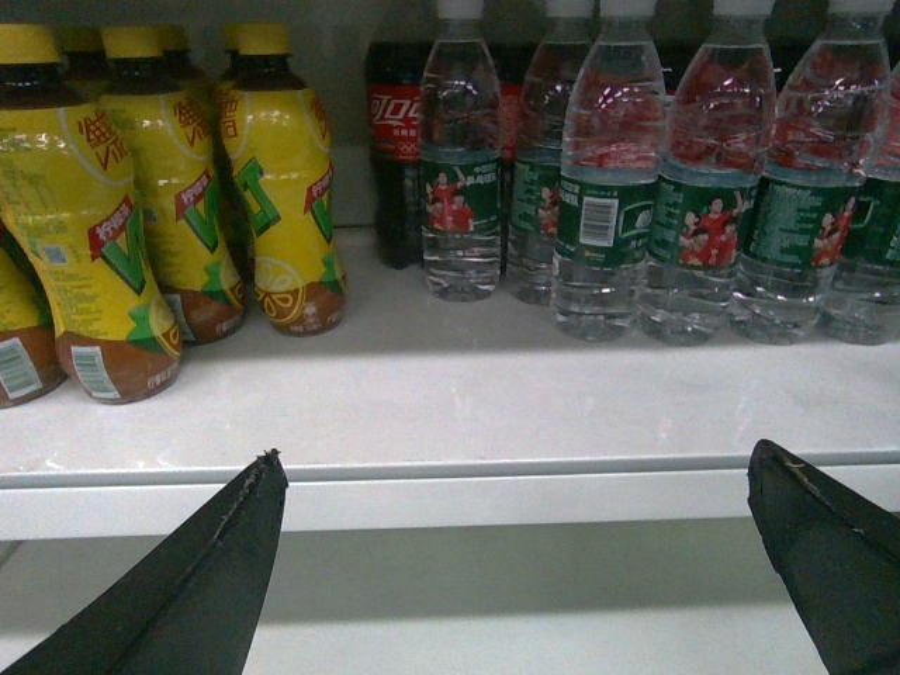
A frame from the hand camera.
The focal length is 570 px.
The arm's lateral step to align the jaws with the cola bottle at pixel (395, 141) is 2.4 in left.
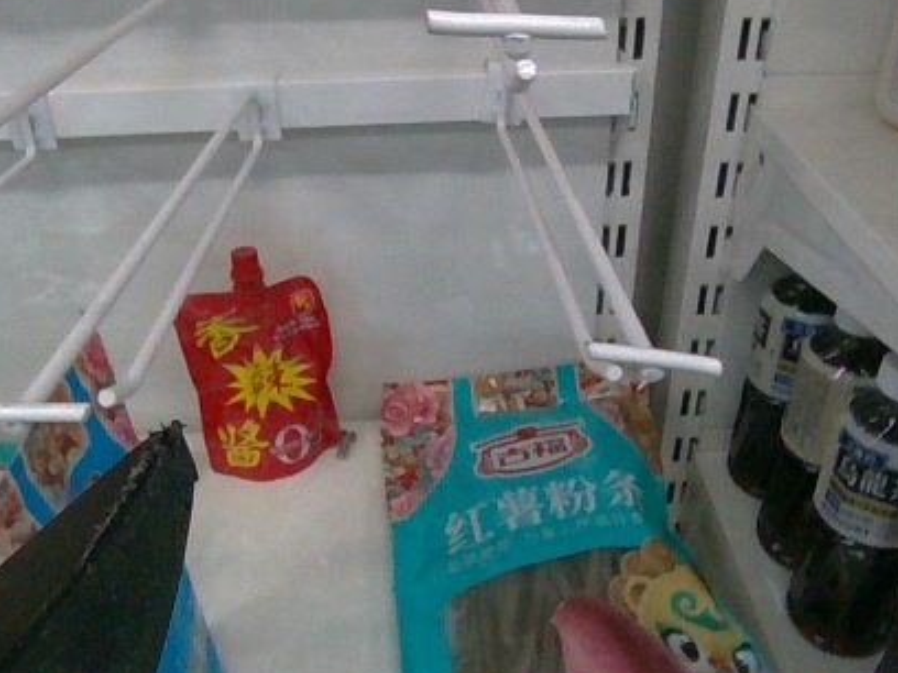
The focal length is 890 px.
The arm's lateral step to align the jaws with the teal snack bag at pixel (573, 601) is 1.8 in right.
